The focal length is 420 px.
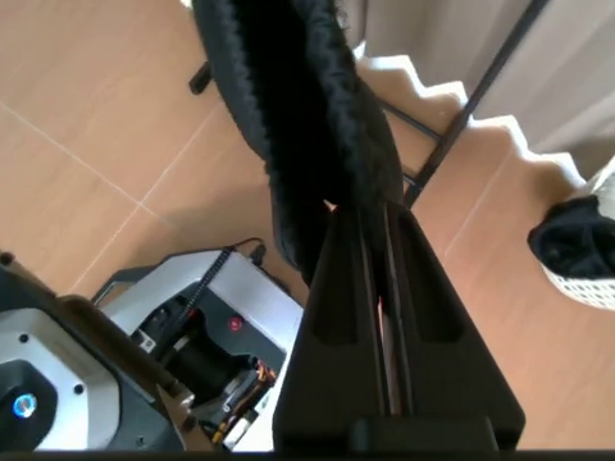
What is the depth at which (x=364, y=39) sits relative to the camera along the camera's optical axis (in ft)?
4.074

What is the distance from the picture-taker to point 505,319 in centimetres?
117.5

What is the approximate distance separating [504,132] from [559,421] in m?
0.863

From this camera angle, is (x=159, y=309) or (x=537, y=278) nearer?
(x=159, y=309)

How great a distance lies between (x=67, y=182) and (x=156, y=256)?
37.1 cm

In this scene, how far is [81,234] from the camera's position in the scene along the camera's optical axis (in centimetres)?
131.6

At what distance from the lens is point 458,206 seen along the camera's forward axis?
4.082ft

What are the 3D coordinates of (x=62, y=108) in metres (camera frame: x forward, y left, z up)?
(1.395, 0.772, 0.388)

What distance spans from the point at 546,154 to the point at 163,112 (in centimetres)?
119.9

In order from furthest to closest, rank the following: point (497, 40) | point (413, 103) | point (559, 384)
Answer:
point (413, 103), point (559, 384), point (497, 40)

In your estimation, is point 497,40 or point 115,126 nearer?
point 497,40

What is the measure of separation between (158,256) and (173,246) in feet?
0.176

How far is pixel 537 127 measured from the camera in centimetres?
115.1

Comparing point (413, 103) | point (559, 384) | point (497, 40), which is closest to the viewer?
point (497, 40)

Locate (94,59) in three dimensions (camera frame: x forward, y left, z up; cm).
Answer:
(142.0, 68.7, 55.5)

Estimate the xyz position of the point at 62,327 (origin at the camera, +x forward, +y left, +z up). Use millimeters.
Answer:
(376, 208, -83)

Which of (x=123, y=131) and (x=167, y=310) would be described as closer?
(x=167, y=310)

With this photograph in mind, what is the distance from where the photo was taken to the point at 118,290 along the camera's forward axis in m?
1.044

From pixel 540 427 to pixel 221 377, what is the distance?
0.880 meters

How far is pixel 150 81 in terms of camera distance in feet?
4.574

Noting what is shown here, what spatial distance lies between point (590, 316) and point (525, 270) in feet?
0.731

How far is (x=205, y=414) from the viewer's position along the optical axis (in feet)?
3.209

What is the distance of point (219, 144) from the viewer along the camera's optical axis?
1339 mm
